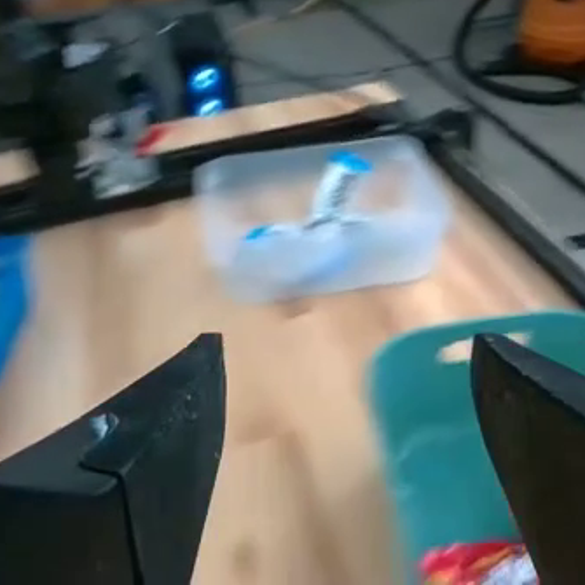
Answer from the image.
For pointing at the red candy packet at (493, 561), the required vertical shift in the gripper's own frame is down.
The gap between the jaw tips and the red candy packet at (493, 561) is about 21.7 centimetres.
